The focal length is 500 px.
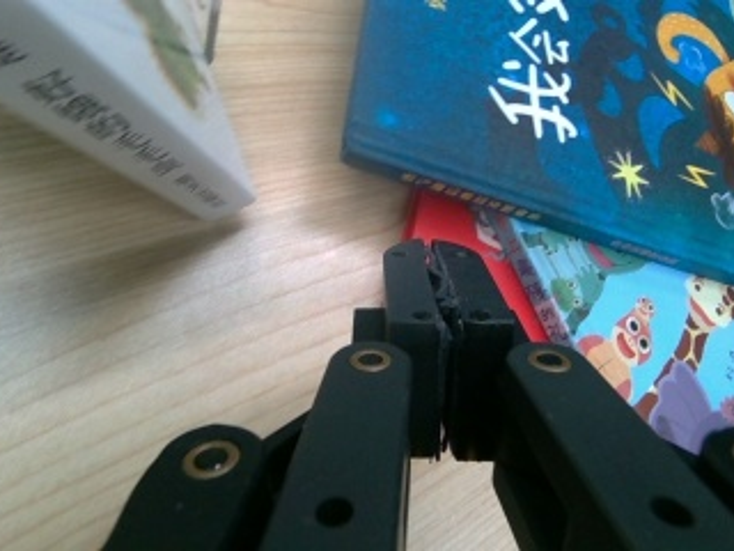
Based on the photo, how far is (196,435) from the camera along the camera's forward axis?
0.207ft

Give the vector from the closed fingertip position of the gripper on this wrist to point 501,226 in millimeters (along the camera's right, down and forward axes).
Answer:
(31, -23, 49)

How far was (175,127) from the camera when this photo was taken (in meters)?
0.095

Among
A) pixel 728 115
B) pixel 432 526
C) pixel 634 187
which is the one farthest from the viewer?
pixel 728 115

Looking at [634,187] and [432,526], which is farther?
[634,187]

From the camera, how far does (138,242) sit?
0.452 feet

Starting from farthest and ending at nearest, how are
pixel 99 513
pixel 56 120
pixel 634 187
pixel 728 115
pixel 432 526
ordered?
pixel 728 115 → pixel 634 187 → pixel 432 526 → pixel 99 513 → pixel 56 120

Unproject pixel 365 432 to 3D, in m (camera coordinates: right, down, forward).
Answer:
(0.000, 0.019, 0.059)

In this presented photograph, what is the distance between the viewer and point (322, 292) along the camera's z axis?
151mm

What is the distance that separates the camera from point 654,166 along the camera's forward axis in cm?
17.7

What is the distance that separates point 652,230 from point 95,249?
0.174 metres

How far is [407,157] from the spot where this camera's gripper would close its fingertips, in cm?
5.0

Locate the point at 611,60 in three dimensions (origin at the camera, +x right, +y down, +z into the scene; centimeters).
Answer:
(9.4, -8.2, 18.7)

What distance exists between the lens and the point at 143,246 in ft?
0.451

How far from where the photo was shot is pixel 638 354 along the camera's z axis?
6.23 inches

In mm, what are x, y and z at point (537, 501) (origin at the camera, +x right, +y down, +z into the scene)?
(24, 32, 69)

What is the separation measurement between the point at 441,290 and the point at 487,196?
6.4cm

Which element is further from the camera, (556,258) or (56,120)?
(556,258)

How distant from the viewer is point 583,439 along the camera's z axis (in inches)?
2.23

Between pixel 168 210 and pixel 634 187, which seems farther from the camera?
pixel 634 187

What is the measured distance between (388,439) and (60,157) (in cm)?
12.9

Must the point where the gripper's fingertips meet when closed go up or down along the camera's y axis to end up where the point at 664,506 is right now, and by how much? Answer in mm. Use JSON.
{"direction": "down", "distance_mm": 16}

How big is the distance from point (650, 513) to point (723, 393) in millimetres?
154

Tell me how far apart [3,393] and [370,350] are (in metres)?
0.096

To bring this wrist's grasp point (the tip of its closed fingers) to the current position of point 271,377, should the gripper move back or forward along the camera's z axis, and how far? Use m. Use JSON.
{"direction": "forward", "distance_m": 0.026}

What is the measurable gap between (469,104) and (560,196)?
1.63 inches

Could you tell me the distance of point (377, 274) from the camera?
15.9cm
